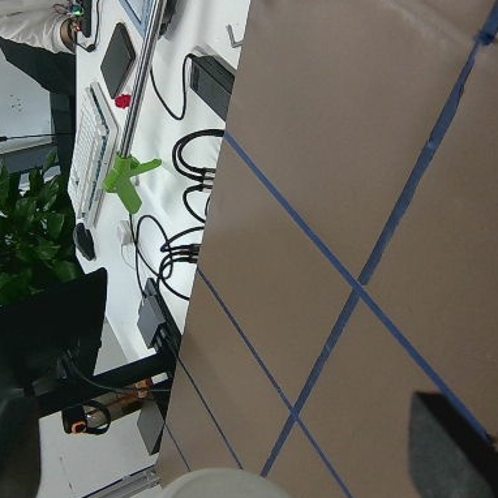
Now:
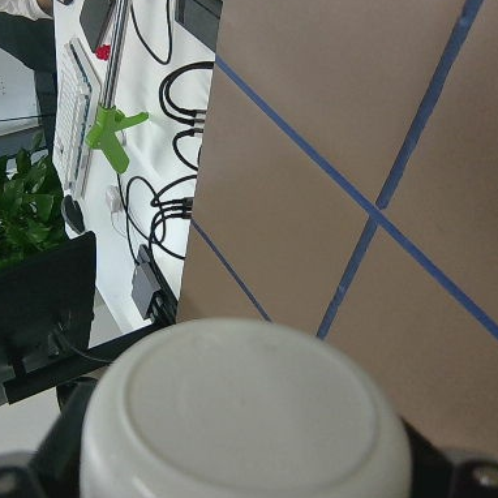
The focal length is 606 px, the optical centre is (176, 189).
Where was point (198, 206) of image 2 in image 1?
[204, 258]
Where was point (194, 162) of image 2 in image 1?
[202, 215]
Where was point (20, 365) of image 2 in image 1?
[30, 388]
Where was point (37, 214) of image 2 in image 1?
[47, 231]
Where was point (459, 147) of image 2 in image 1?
[426, 245]
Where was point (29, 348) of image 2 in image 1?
[39, 372]
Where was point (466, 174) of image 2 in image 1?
[431, 267]
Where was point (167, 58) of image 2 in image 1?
[181, 114]
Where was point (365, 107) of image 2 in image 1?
[351, 198]
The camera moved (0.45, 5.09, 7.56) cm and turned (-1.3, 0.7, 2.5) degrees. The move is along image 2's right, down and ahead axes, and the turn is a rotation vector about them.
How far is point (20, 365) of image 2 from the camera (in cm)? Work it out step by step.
In image 1: (30, 388)
Lens distortion: small
Corrected for the turn = (30, 388) rotated by (1.3, -0.7, -2.5) degrees = (32, 380)
Shift in y = 380 - 365 = 15 px
Pixels from centre = 380 - 189 = 191 px
Depth = (focal length · move down - pixels from centre · move ahead) / shift = (606 · 5.09 - 191 · 7.56) / 15 = (3084.54 - 1443.96) / 15 = 1640.58 / 15 = 109.4 cm
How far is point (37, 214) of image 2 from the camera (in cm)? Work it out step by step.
In image 1: (47, 231)
Lens distortion: small
Corrected for the turn = (47, 231) rotated by (1.3, -0.7, -2.5) degrees = (41, 223)
Shift in y = 223 - 214 = 9 px, too small to triangulate
Estimated depth ≈ 290.1 cm
